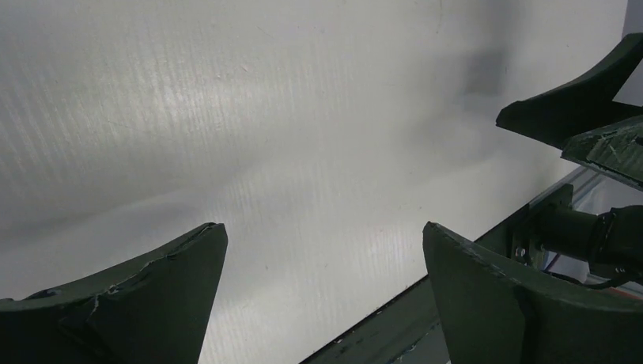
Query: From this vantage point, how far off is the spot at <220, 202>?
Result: 7.1in
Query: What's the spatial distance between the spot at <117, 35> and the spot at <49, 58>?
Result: 1.0in
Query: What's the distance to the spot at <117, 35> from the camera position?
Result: 5.5in
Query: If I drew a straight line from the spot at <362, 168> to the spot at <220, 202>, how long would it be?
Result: 4.1in
